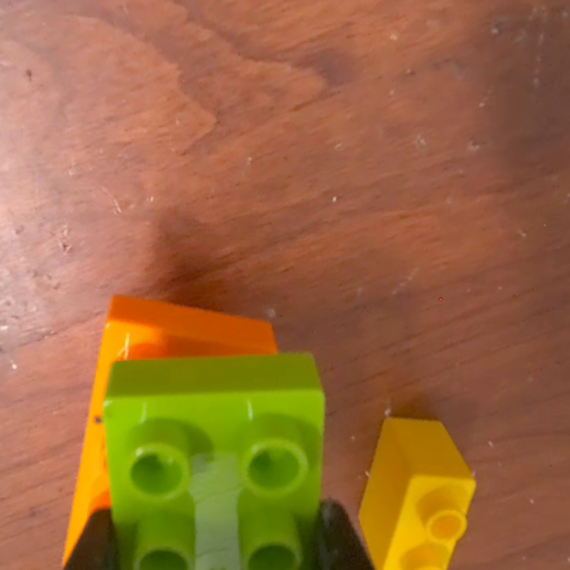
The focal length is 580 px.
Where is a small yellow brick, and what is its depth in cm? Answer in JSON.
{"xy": [418, 501], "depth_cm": 13.3}
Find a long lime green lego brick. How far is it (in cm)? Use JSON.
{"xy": [212, 510], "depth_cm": 8.4}
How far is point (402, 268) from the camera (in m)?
0.134
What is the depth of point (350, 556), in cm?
7.9
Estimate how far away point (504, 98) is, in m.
0.122
